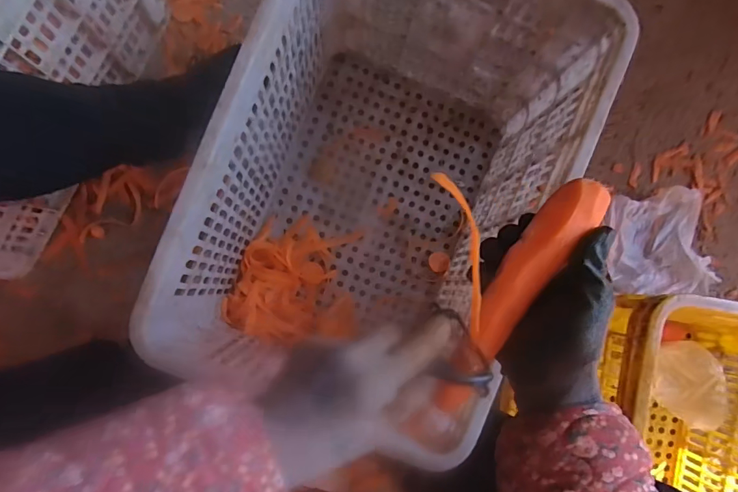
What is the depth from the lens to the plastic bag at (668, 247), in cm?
71.7
